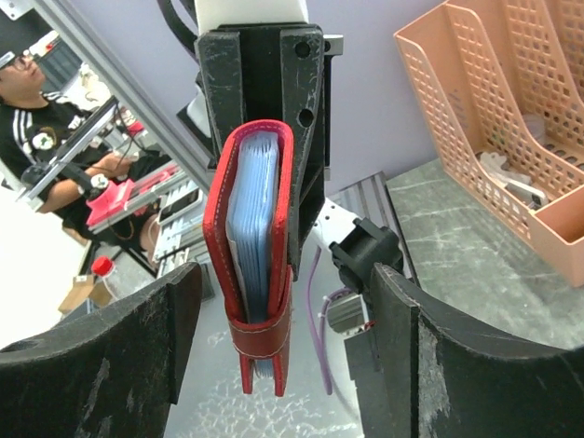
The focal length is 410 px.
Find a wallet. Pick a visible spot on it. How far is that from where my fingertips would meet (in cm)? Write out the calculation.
Where the fingertips would meet: at (285, 272), depth ≈ 14.9 cm
Wallet: at (260, 339), depth ≈ 15.3 cm
Ahead = object depth − fingertip depth = 15.3 − 14.9 = 0.4 cm
Right of the fingertips ≈ -1.0 cm
Down from the fingertips ≈ 2.6 cm
Distance = √(ahead² + right² + down²) = √(0.4² + (-1.0)² + 2.6²) = 2.8 cm
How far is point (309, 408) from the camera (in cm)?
56.4
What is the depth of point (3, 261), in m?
2.57
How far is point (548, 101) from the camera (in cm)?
62.4
